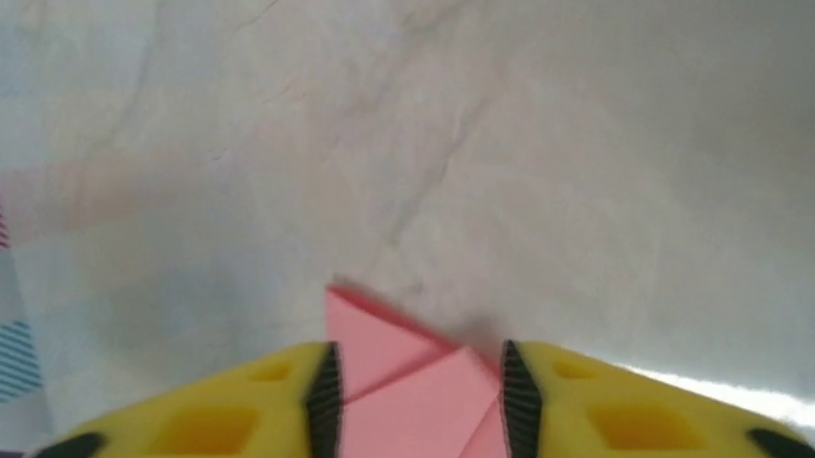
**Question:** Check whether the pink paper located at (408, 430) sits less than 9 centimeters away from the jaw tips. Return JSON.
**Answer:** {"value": false}

